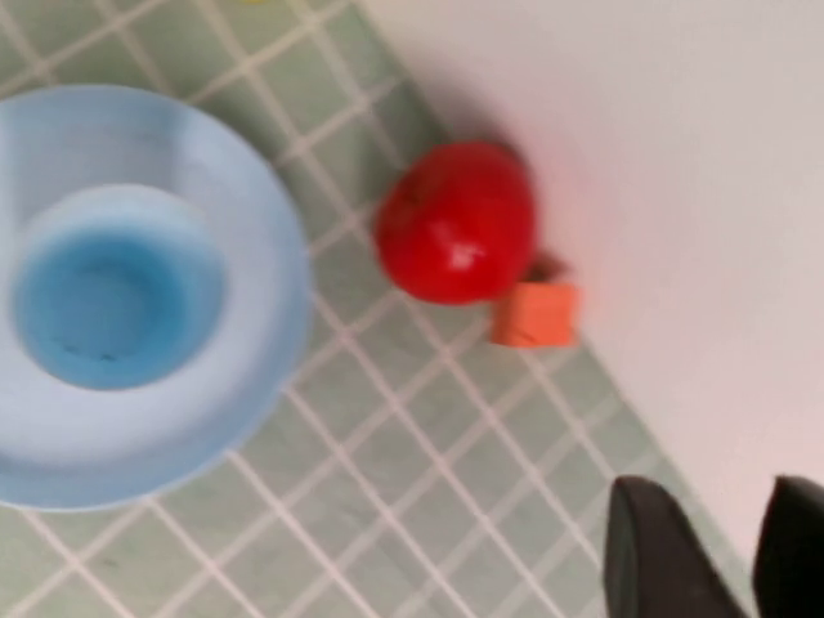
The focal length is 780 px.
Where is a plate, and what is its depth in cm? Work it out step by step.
Pixel: (264, 256)
Edges: (156, 94), (156, 491)
Span in pixels = 491 - 94 = 397 px
Actual span ≈ 19.4 cm
Depth = focal length · actual span / span in pixels = 780 · 19.4 / 397 = 38.1 cm
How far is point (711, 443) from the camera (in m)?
0.487
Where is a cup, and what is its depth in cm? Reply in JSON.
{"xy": [113, 286], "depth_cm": 37.4}
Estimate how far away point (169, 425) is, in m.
0.385
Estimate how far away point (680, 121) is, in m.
0.319
